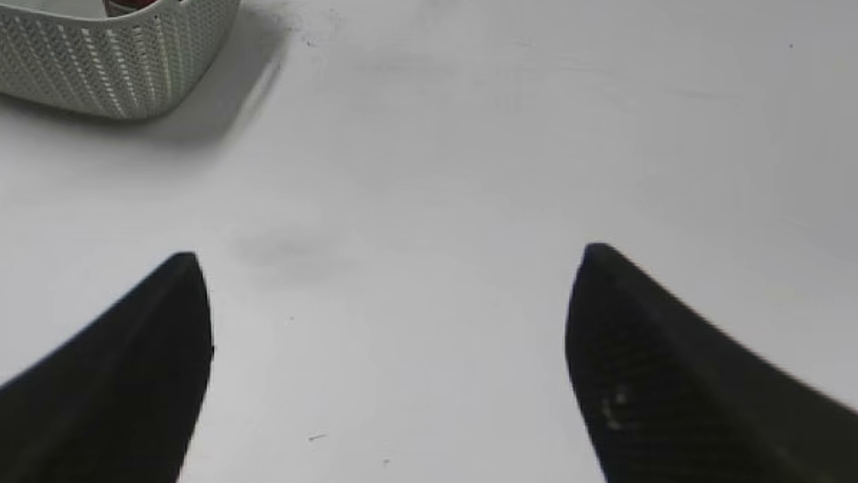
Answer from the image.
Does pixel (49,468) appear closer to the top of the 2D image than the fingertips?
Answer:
No.
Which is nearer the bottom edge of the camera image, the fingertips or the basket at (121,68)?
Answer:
The fingertips are nearer the bottom of the camera image than the basket at (121,68).
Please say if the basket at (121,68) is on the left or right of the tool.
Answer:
left
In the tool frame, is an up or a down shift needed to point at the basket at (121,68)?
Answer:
You'd move down.
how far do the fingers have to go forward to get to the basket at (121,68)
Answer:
Around 248mm forward.
